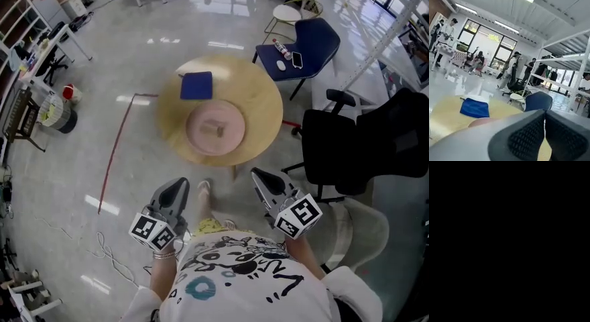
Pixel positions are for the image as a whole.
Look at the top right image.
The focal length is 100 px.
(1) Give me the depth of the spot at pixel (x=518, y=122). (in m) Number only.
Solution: 0.09
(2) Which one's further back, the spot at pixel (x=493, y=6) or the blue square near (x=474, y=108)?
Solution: spot at pixel (x=493, y=6)
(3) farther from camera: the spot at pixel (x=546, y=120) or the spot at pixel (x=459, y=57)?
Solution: spot at pixel (x=459, y=57)
